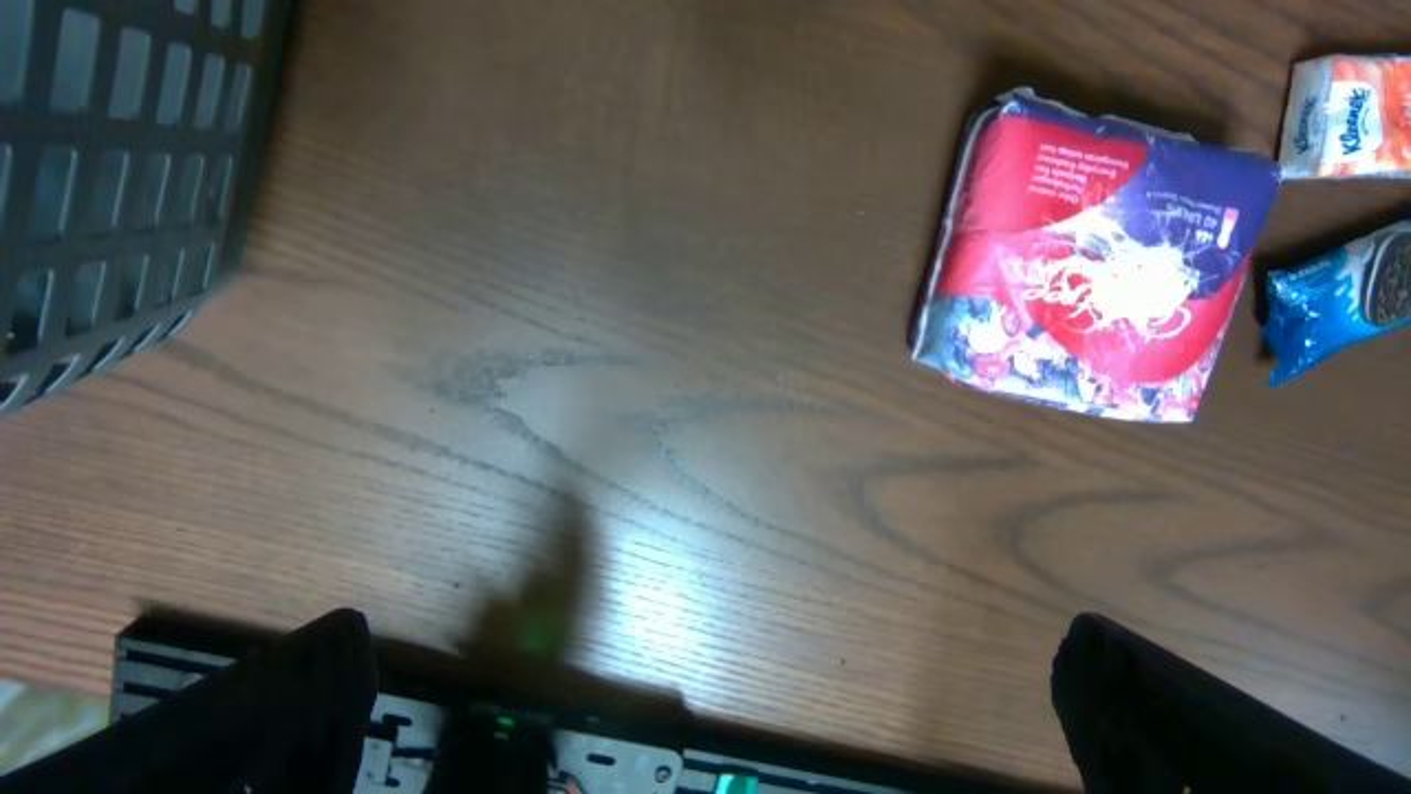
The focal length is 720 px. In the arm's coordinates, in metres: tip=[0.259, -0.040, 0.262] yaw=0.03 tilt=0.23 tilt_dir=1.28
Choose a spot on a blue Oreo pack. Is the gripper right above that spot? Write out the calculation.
Blue Oreo pack: at (1339, 301)
Where the gripper would land: (666, 338)
Gap right in the image ≈ 0.330 m
Gap up in the image ≈ 0.025 m
Image right, in the arm's axes = (cos(yaw), sin(yaw)) = (cos(0.03), sin(0.03)) = (1.000, 0.030)
Image up, in the arm's axes = (-sin(yaw), cos(yaw)) = (-0.030, 1.000)
Move = gap right * image right + gap up * image up = 0.330 * (1.000, 0.030) + 0.025 * (-0.030, 1.000) = (0.329, 0.035) m
Target = tip + move = (0.259, -0.040) + (0.329, 0.035) = (0.588, -0.005) m
Length of the move = sqrt(0.329^2 + 0.035^2) = 0.331 m
Lined up (within 0.02 m)? 0.331 >= 0.02, so no
